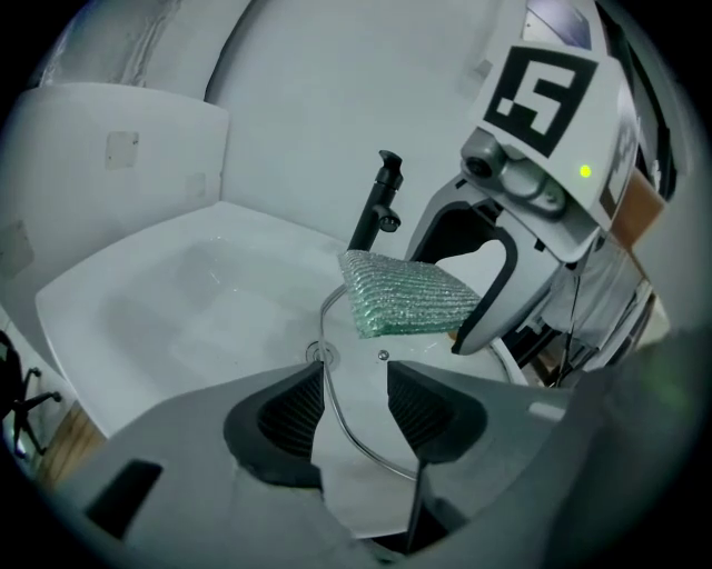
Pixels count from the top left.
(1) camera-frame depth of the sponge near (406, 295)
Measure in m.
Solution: 0.102
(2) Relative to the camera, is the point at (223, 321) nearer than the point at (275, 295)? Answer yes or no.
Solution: Yes.
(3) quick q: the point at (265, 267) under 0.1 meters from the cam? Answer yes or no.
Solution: No.
